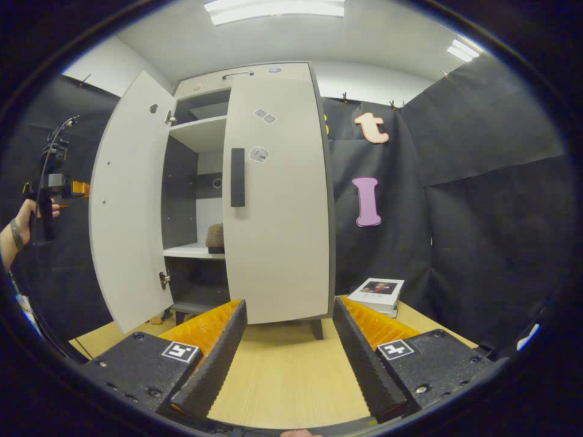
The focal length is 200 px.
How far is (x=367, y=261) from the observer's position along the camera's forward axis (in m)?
1.010

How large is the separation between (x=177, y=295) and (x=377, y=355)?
24.70 inches

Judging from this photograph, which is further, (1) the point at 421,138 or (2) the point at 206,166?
(1) the point at 421,138

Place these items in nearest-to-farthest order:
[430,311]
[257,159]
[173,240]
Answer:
1. [257,159]
2. [173,240]
3. [430,311]

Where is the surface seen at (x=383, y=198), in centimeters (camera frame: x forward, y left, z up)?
(100.7, -52.0, 12.8)

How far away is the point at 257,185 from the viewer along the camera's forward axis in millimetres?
436

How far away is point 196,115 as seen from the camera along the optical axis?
0.638m

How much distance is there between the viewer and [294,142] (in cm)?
45.9

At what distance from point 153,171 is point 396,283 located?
1.000 metres

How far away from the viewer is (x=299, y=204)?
457 mm

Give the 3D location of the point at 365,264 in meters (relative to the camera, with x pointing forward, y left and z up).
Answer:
(1.009, -0.420, -0.289)

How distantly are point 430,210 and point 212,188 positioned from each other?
1191 mm

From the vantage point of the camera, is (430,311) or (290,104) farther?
(430,311)

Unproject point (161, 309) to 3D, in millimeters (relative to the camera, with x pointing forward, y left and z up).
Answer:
(400, 365, -291)

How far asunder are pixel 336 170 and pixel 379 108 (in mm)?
705

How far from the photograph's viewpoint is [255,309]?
41.6cm

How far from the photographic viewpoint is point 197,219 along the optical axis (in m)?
0.755

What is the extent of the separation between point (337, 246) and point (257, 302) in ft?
2.187

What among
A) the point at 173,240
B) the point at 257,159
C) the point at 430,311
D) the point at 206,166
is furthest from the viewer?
the point at 430,311

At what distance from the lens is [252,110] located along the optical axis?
44.3cm

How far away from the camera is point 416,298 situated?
0.985m

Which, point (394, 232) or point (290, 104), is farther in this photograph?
point (394, 232)

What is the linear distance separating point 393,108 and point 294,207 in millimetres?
1278
